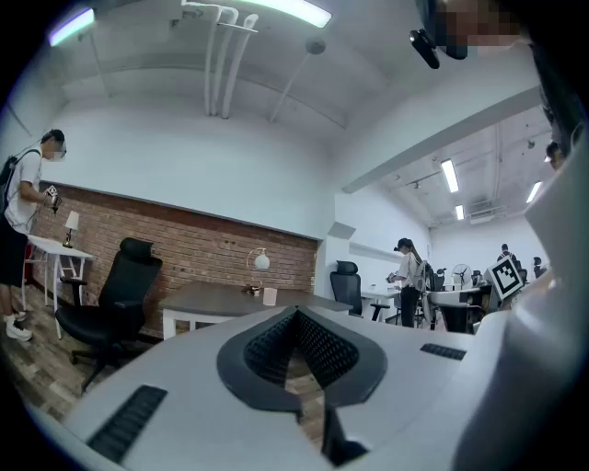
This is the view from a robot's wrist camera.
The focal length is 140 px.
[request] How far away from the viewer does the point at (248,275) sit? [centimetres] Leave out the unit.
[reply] 142.6
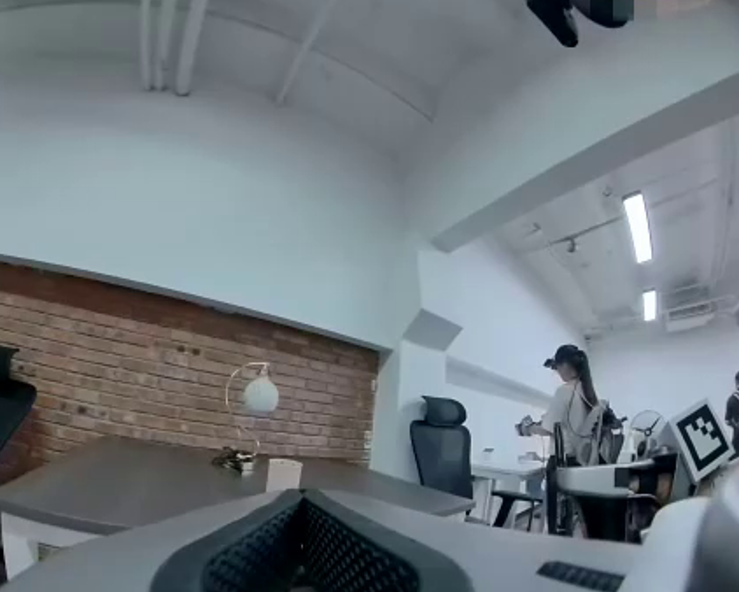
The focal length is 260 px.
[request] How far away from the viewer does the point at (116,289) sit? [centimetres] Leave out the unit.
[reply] 88.5
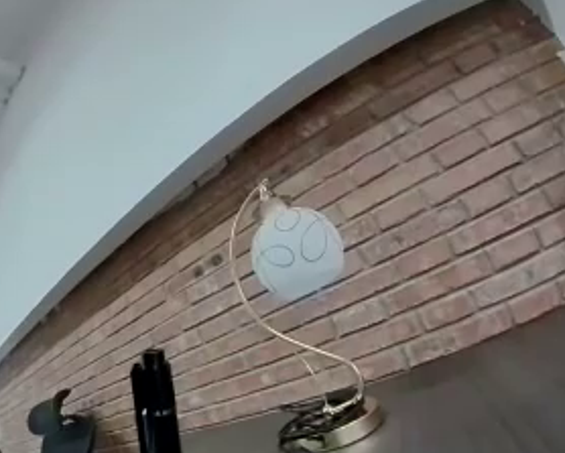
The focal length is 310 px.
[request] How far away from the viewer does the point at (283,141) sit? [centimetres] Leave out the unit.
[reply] 86.3
